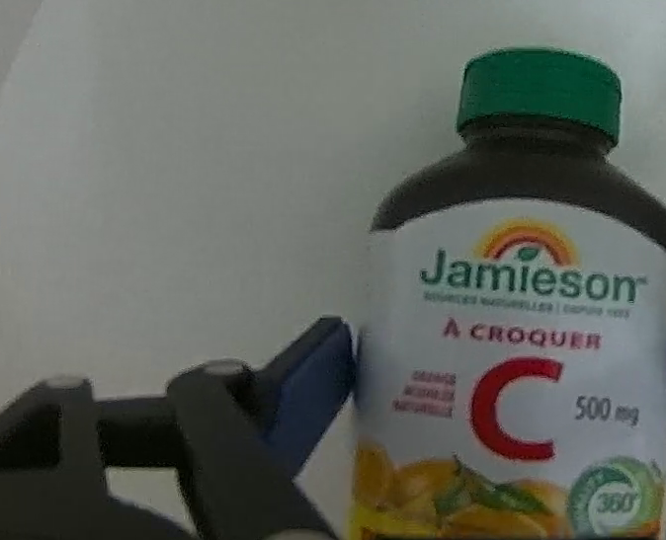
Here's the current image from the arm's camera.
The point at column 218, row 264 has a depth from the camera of 8 in.
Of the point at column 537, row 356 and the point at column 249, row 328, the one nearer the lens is the point at column 537, row 356.
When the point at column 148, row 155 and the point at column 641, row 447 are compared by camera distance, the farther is the point at column 148, row 155.
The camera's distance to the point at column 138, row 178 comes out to 8 in.
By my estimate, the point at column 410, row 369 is 4 in from the camera.
